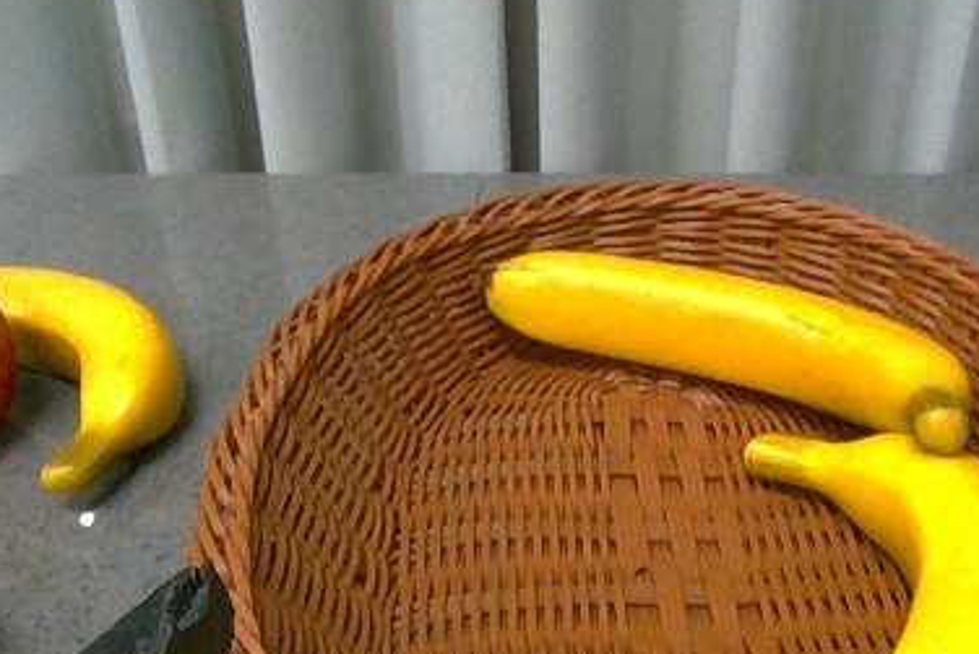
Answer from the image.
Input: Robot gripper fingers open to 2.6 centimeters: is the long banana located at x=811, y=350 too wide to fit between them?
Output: yes
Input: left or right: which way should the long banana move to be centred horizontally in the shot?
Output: left
